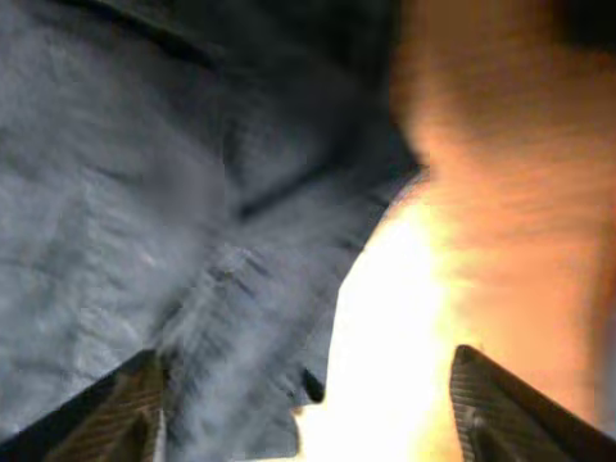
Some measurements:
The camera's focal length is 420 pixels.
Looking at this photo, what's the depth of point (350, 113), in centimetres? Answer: roughly 13.3cm
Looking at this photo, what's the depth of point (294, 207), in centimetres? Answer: roughly 14.8cm
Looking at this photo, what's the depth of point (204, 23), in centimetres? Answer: roughly 12.4cm
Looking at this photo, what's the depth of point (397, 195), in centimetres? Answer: roughly 14.5cm
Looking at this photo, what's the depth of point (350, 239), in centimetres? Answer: roughly 15.4cm
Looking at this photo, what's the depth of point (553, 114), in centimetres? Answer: roughly 12.9cm
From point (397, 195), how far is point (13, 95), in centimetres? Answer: roughly 13.7cm
